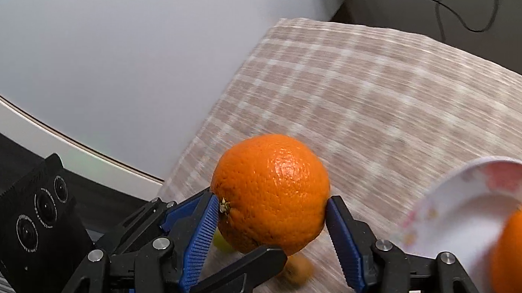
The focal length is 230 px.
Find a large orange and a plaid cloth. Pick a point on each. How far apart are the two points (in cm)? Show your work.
Large orange: pixel (271, 188), depth ≈ 10.7 cm
Plaid cloth: pixel (393, 108), depth ≈ 20.4 cm
Difference across the image ≈ 13.1 cm
Depth difference = 20.4 - 10.7 = 9.7 cm
Total distance = √(difference across the image² + depth difference²) = √(13.1² + 9.7²) = 16.3 cm
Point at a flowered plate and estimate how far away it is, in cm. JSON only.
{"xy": [462, 215], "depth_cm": 12.3}
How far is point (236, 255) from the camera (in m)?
0.22
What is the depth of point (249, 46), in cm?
38.0
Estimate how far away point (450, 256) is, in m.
0.06
